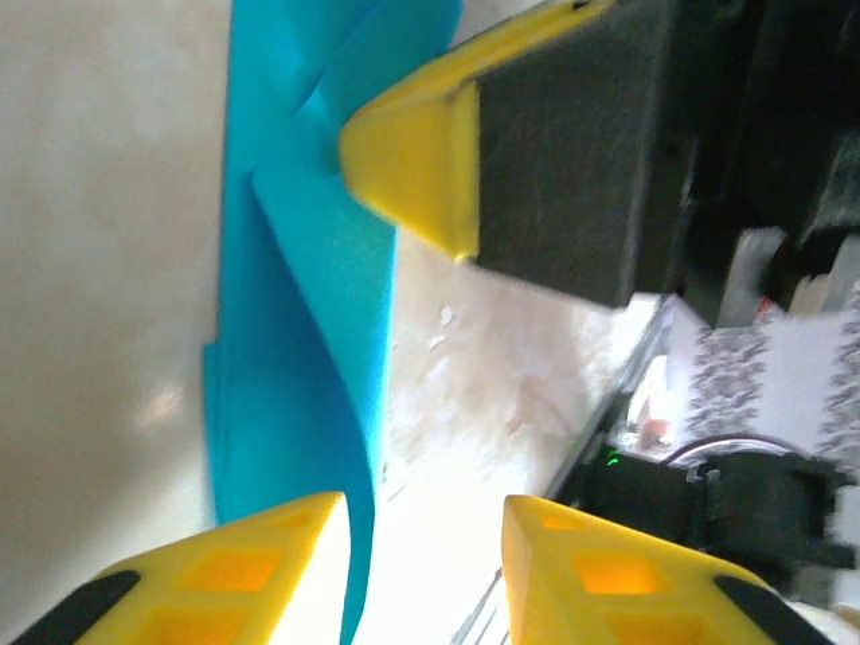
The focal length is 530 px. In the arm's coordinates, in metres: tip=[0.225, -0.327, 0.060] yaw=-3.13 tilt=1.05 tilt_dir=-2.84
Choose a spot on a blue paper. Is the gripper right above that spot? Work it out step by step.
Blue paper: at (297, 363)
Going straight down, the gripper lands at: (262, 464)
Gap right in the picture ~ 0.010 m
Gap up in the picture ~ 0.021 m
Picture right, in the arm's axes = (cos(yaw), sin(yaw)) = (cos(-3.13), sin(-3.13)) = (-1.000, -0.012)
Picture up, in the arm's axes = (-sin(yaw), cos(yaw)) = (0.012, -1.000)
Move = gap right * picture right + gap up * picture up = 0.010 * (-1.000, -0.012) + 0.021 * (0.012, -1.000) = (-0.010, -0.021) m
Target = tip + move = (0.225, -0.327) + (-0.010, -0.021) = (0.215, -0.348) m
Distance to move = sqrt((-0.010)**2 + (-0.021)**2) = 0.023 m
Lined up (within 0.02 m)? 0.023 >= 0.02, so no
